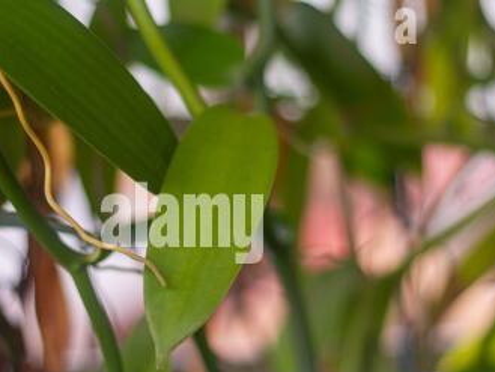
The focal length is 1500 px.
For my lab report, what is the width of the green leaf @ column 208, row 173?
41 mm.

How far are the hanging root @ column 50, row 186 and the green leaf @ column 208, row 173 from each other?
73 mm.

